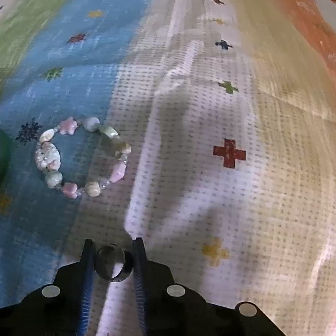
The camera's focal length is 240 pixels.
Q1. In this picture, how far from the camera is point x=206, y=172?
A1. 13.5 centimetres

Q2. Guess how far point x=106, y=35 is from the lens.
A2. 19.5 centimetres

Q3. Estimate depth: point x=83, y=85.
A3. 16.4 centimetres

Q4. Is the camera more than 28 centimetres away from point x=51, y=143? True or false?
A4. false

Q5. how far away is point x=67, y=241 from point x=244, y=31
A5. 25.1 centimetres

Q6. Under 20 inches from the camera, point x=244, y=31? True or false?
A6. true

